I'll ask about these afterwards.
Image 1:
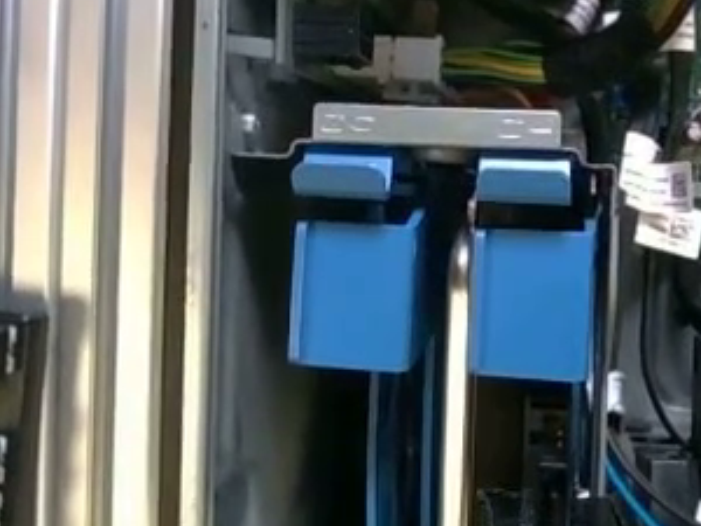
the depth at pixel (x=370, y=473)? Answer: 19.0 cm
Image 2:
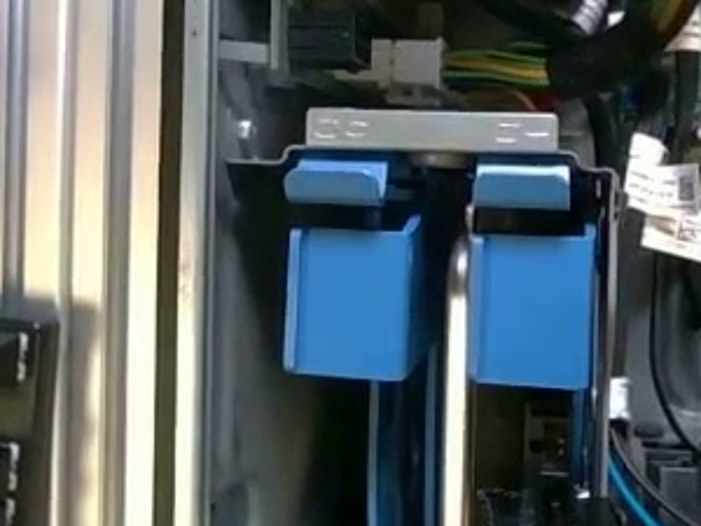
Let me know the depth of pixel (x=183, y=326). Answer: 15.7 cm
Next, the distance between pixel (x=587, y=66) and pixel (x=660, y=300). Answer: 10.2 cm
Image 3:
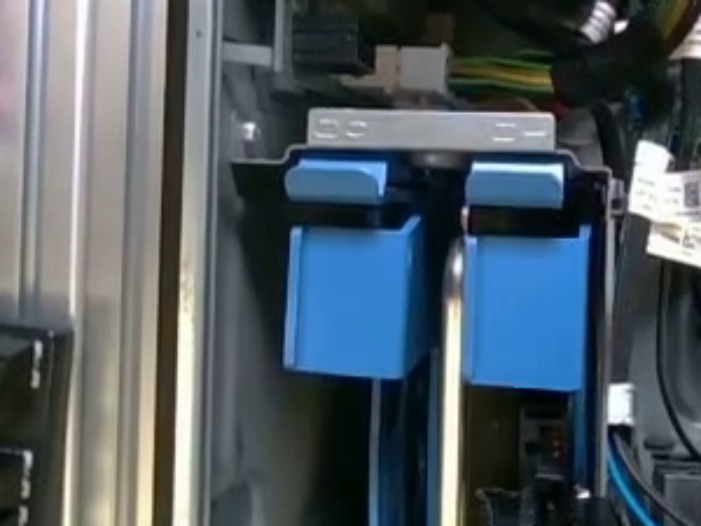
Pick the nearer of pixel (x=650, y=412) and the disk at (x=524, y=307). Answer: the disk at (x=524, y=307)
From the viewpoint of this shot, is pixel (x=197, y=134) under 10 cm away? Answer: no
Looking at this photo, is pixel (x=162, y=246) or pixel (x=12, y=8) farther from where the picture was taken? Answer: pixel (x=12, y=8)
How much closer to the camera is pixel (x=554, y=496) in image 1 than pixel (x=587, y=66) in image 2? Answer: 5.1 cm
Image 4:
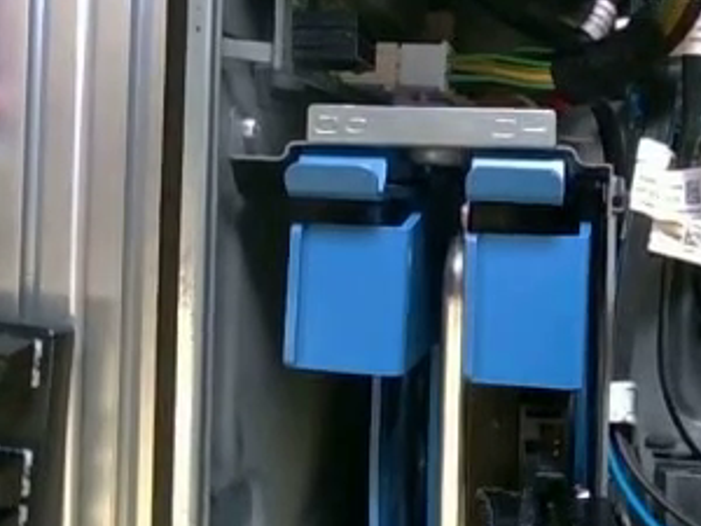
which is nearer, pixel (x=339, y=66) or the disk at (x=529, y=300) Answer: the disk at (x=529, y=300)
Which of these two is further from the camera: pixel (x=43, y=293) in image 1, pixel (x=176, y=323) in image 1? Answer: pixel (x=43, y=293) in image 1
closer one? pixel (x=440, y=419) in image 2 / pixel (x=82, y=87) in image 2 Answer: pixel (x=440, y=419) in image 2
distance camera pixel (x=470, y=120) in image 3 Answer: 15.9 cm
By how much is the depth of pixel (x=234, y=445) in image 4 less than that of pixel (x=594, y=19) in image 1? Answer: 10.5 cm
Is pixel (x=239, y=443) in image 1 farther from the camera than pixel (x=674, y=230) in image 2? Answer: no
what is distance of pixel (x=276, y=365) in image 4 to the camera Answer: 19.3 cm
